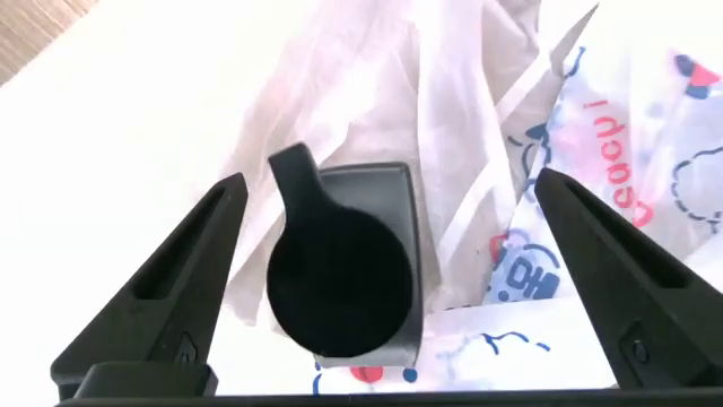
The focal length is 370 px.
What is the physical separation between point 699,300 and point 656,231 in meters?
0.115

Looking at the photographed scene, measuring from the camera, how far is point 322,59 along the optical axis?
0.204m

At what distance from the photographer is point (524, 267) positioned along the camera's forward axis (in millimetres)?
186

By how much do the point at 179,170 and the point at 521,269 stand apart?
0.183 m

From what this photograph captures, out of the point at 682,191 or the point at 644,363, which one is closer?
the point at 644,363

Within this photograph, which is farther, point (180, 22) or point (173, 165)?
point (173, 165)

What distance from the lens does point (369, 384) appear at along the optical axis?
0.456 ft

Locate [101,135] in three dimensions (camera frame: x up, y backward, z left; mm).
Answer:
(28, -155, 110)

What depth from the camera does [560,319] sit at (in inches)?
5.72

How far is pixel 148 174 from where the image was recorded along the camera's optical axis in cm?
17.8

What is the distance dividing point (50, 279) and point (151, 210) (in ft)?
0.162

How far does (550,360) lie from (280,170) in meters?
0.130

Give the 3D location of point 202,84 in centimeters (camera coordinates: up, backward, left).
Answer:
(5.5, -17.0, 7.3)

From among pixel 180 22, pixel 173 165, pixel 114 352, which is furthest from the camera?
pixel 173 165

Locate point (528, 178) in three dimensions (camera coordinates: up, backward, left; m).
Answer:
(0.013, -0.195, -0.089)

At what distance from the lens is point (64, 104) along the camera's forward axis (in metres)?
0.143

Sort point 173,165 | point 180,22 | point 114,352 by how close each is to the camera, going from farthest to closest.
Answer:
point 173,165
point 180,22
point 114,352

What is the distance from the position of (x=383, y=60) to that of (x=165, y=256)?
16.3 cm

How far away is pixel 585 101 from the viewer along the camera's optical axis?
192mm

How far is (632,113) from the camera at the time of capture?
179mm

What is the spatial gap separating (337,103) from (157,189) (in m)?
0.104

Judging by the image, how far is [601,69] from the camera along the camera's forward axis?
0.614 ft
